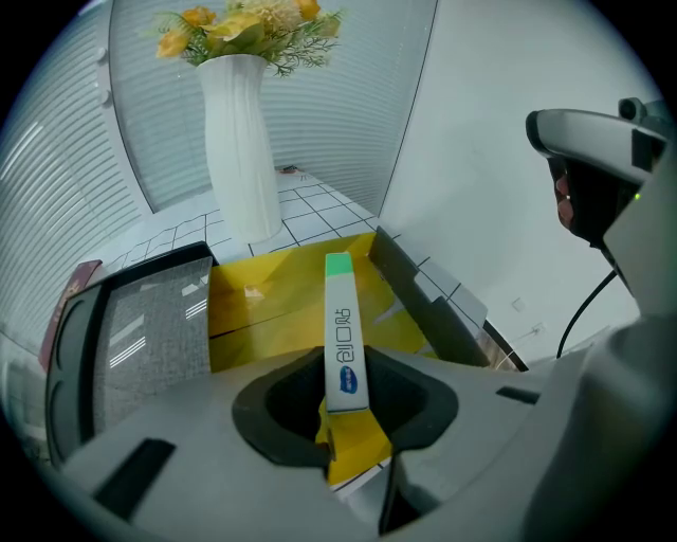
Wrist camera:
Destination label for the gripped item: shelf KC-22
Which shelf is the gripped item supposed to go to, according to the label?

The gripped item should go to shelf KC-22.

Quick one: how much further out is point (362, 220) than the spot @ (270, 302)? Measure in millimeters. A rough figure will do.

~134 millimeters

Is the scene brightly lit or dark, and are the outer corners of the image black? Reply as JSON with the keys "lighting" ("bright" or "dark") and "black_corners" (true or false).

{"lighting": "bright", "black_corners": true}

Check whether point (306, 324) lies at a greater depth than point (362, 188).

no

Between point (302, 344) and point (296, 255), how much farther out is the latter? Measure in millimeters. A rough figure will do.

~31 millimeters

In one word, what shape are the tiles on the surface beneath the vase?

Square

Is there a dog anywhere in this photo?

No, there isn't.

